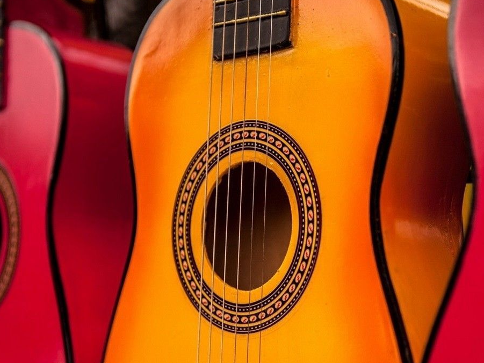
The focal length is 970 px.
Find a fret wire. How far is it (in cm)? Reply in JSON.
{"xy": [250, 19], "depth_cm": 42.8}
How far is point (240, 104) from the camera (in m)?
0.43
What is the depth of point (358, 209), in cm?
38.9
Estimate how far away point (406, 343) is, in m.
0.38
